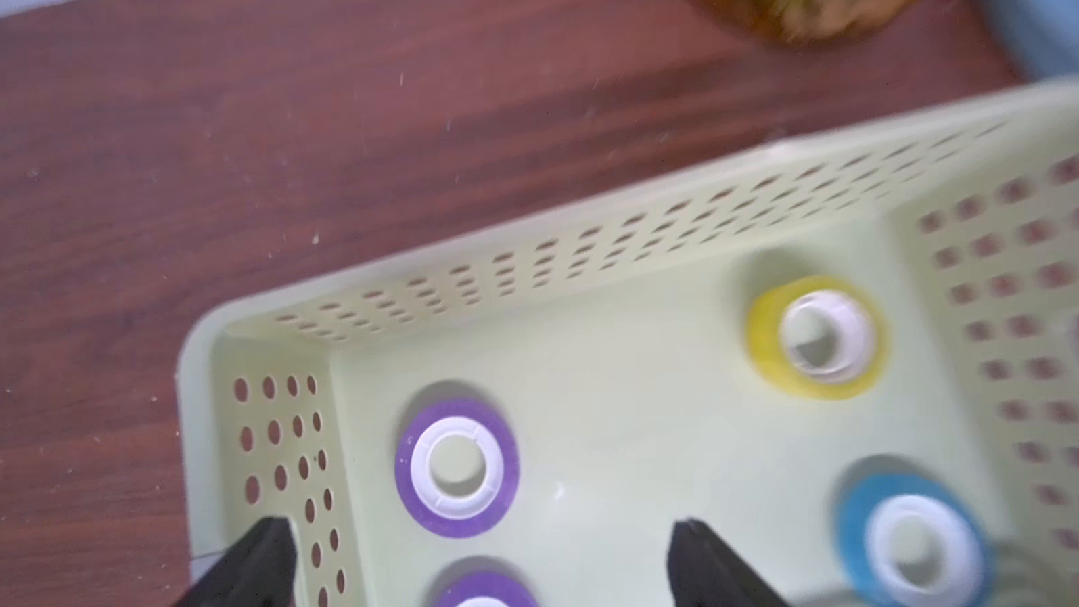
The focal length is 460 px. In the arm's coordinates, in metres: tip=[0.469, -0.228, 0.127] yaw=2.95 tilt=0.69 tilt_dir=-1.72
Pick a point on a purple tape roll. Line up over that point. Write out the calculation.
Purple tape roll: pixel (453, 516)
Spot straight below the gripper: (494, 444)
Gap right in the picture: about -0.018 m
Gap up in the picture: about -0.027 m
Picture right, in the arm's axes = (cos(yaw), sin(yaw)) = (cos(2.95), sin(2.95)) = (-0.982, 0.190)
Picture up, in the arm's axes = (-sin(yaw), cos(yaw)) = (-0.190, -0.982)
Move = gap right * picture right + gap up * picture up = -0.018 * (-0.982, 0.190) + (-0.027) * (-0.190, -0.982) = (0.023, 0.023) m
Goal = tip + move = (0.469, -0.228) + (0.023, 0.023) = (0.492, -0.205) m
Distance to move = sqrt(0.023^2 + 0.023^2) = 0.033 m
Lined up before the move (within 0.02 m)? 0.033 >= 0.02, so no
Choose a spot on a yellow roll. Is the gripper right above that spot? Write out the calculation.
Yellow roll: pixel (823, 299)
Spot straight below the gripper: (494, 444)
Gap right in the picture: about 0.144 m
Gap up in the picture: about 0.056 m
Picture right, in the arm's axes = (cos(yaw), sin(yaw)) = (cos(2.95), sin(2.95)) = (-0.982, 0.190)
Picture up, in the arm's axes = (-sin(yaw), cos(yaw)) = (-0.190, -0.982)
Move = gap right * picture right + gap up * picture up = 0.144 * (-0.982, 0.190) + 0.056 * (-0.190, -0.982) = (-0.152, -0.028) m
Goal = tip + move = (0.469, -0.228) + (-0.152, -0.028) = (0.317, -0.256) m
Distance to move = sqrt((-0.152)^2 + (-0.028)^2) = 0.155 m
Lined up (within 0.02 m)? 0.155 >= 0.02, so no
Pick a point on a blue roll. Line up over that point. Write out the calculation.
Blue roll: pixel (886, 499)
Spot straight below the gripper: (494, 444)
Gap right in the picture: about 0.160 m
Gap up in the picture: about -0.020 m
Picture right, in the arm's axes = (cos(yaw), sin(yaw)) = (cos(2.95), sin(2.95)) = (-0.982, 0.190)
Picture up, in the arm's axes = (-sin(yaw), cos(yaw)) = (-0.190, -0.982)
Move = gap right * picture right + gap up * picture up = 0.160 * (-0.982, 0.190) + (-0.020) * (-0.190, -0.982) = (-0.153, 0.050) m
Goal = tip + move = (0.469, -0.228) + (-0.153, 0.050) = (0.316, -0.178) m
Distance to move = sqrt((-0.153)^2 + 0.050^2) = 0.161 m
Lined up before the move (within 0.02 m)? 0.161 >= 0.02, so no
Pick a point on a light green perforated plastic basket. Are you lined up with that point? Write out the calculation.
Light green perforated plastic basket: pixel (963, 206)
Spot straight below the gripper: (494, 444)
Gap right in the picture: about 0.195 m
Gap up in the picture: about 0.090 m
Picture right, in the arm's axes = (cos(yaw), sin(yaw)) = (cos(2.95), sin(2.95)) = (-0.982, 0.190)
Picture up, in the arm's axes = (-sin(yaw), cos(yaw)) = (-0.190, -0.982)
Move = gap right * picture right + gap up * picture up = 0.195 * (-0.982, 0.190) + 0.090 * (-0.190, -0.982) = (-0.209, -0.051) m
Goal = tip + move = (0.469, -0.228) + (-0.209, -0.051) = (0.260, -0.279) m
Distance to move = sqrt((-0.209)^2 + (-0.051)^2) = 0.215 m
Lined up (within 0.02 m)? 0.215 >= 0.02, so no
